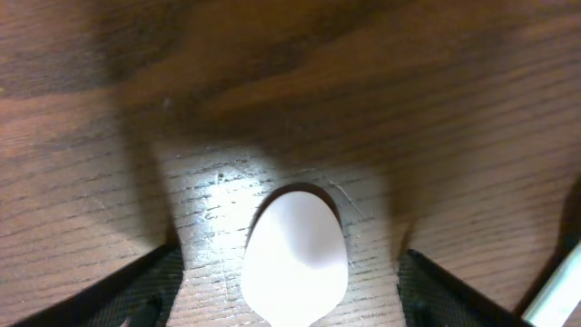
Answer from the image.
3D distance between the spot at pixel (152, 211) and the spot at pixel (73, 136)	1.2 inches
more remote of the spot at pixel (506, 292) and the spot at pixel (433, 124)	The spot at pixel (506, 292)
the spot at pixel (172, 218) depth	3.6 inches
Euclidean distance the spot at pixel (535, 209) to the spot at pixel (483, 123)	1.5 inches
